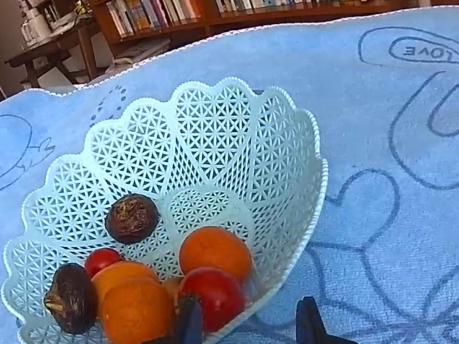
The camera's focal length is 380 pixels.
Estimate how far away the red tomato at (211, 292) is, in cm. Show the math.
Physical span ~ 2.6 cm
Opposite edges: (194, 269), (231, 319)
Span in pixels = sqrt((231 - 194)**2 + (319 - 269)**2) = 62 px
Distance from the camera = focal length * physical span / span in pixels = 380 * 2.6 / 62 = 15.9 cm
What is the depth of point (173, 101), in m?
0.284
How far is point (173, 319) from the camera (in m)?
0.176
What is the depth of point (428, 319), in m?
0.166
